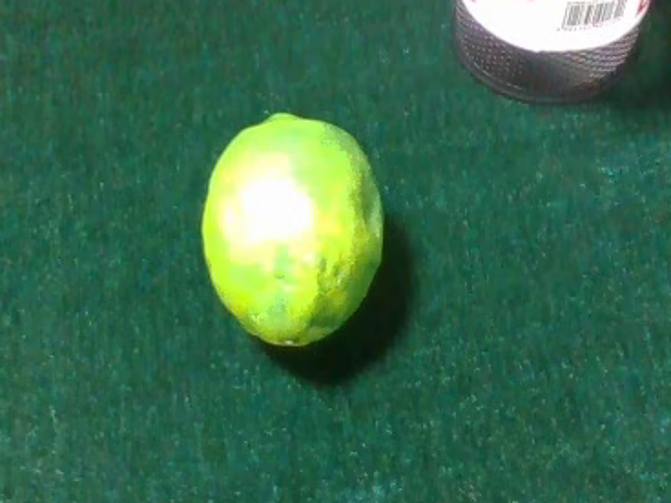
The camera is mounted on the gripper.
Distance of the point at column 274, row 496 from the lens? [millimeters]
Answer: 372 millimetres
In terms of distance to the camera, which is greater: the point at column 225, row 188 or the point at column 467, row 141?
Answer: The point at column 467, row 141
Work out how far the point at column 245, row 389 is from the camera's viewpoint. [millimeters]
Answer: 394 millimetres
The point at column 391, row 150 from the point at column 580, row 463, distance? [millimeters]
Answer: 149 millimetres
